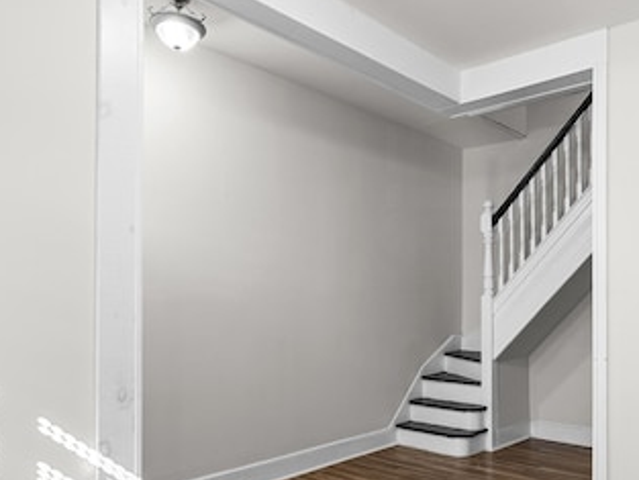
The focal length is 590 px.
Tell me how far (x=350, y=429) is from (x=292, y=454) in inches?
25.3

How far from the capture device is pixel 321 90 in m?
4.73

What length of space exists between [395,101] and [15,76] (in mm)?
3166

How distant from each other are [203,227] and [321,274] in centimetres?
108

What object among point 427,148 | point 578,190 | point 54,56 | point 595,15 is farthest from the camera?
point 427,148

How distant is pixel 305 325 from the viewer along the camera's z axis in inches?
174

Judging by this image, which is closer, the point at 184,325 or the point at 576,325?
the point at 184,325

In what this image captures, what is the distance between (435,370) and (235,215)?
2.61 metres

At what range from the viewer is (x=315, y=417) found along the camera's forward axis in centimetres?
437

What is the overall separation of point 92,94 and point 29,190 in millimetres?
416

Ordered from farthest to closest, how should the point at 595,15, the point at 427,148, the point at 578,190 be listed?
the point at 427,148 → the point at 578,190 → the point at 595,15

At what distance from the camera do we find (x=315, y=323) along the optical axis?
4501 millimetres

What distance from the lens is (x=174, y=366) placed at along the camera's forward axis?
3652 millimetres

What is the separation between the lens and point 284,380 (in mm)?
4219

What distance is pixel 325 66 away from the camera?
4205 mm

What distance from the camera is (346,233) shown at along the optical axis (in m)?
4.84

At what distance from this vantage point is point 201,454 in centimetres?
365

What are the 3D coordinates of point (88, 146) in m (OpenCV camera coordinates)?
(-0.78, -0.30, 2.20)

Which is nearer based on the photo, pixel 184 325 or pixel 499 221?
pixel 184 325

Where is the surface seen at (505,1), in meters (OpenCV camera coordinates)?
(0.96, -1.18, 3.13)

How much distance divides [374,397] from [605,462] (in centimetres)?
217

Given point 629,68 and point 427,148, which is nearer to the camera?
point 629,68

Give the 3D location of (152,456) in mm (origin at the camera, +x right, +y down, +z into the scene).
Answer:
(-977, 1285, 3418)
